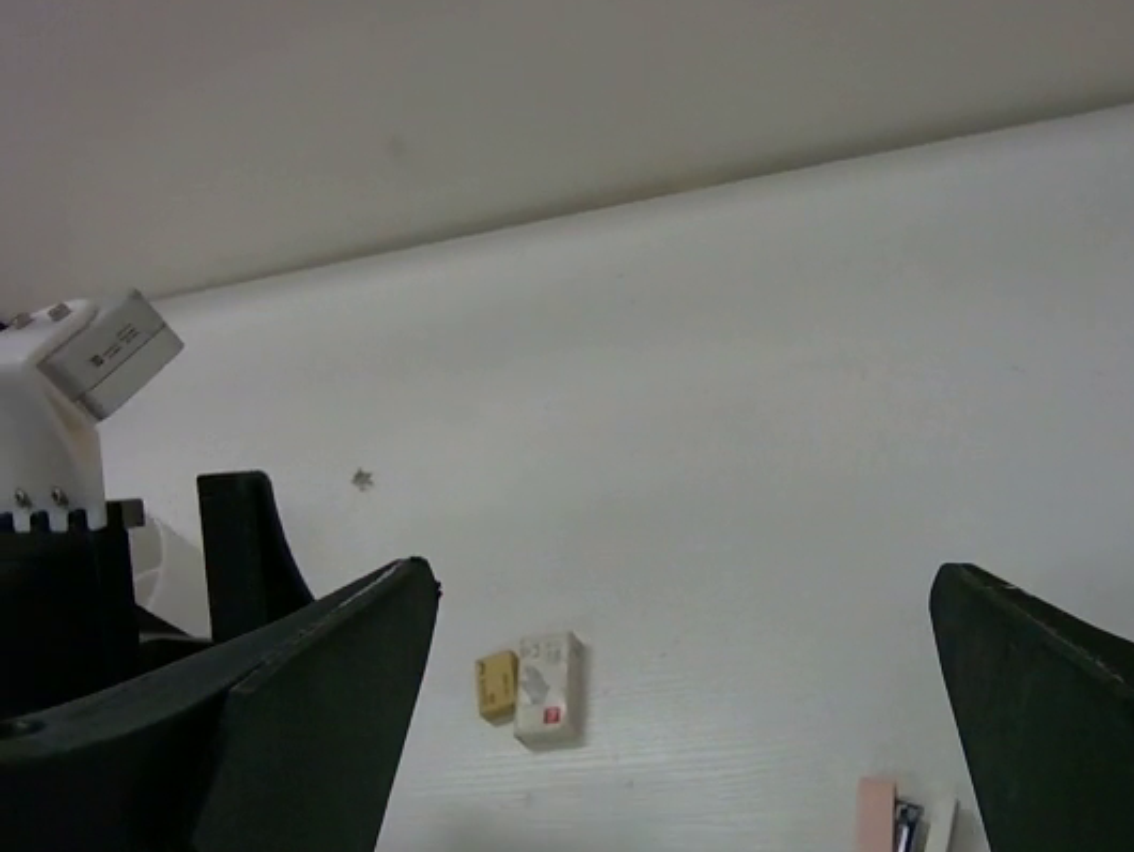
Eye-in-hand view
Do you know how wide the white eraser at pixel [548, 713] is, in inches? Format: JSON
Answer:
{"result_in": 1.3}
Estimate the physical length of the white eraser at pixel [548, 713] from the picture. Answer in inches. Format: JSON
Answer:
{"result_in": 2.2}
